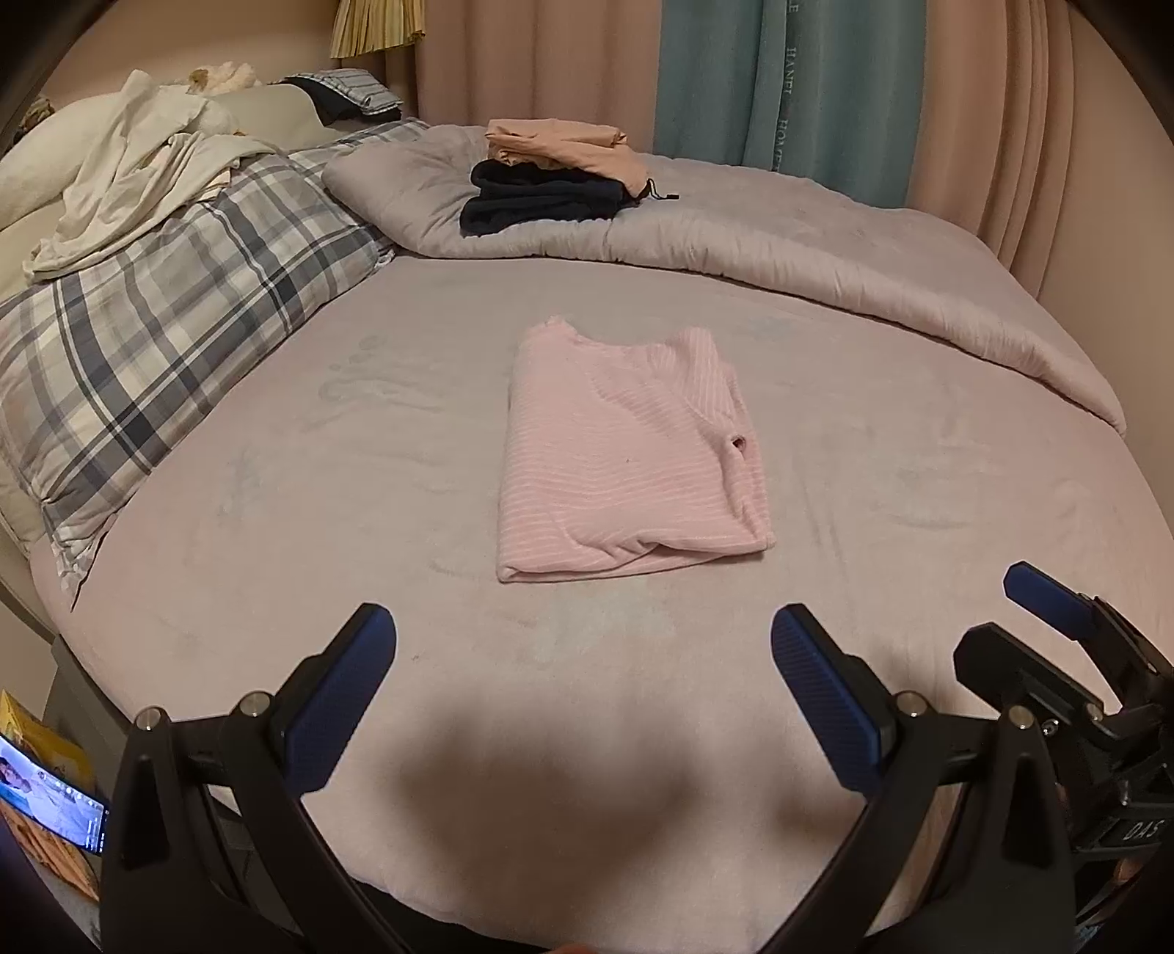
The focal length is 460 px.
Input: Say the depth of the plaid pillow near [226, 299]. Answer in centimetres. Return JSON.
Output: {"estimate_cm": 38.9}
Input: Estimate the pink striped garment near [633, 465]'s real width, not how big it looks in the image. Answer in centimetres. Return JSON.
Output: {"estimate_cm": 17.1}
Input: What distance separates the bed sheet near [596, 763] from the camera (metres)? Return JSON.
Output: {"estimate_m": 0.197}
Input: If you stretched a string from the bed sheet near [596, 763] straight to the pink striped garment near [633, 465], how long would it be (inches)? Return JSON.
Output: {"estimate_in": 7.5}
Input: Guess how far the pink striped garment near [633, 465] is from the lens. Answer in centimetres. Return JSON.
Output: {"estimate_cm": 30.9}
